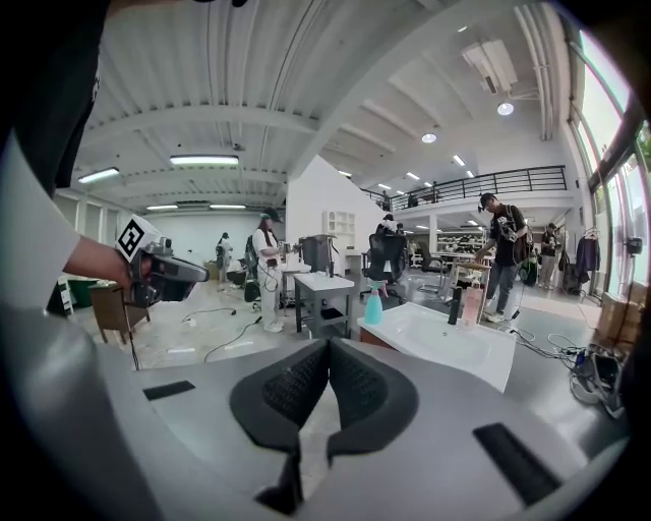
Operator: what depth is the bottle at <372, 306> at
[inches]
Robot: Roughly 26.4 inches.
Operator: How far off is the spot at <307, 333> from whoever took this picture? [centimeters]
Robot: Approximately 197.3 centimeters.
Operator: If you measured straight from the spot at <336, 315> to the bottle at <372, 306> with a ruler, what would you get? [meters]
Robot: Looks like 0.933 meters.
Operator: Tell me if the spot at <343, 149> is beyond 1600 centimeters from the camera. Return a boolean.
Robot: False
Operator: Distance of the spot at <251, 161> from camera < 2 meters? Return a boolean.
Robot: False
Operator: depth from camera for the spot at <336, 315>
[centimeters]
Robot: I'd say 152.7 centimeters.
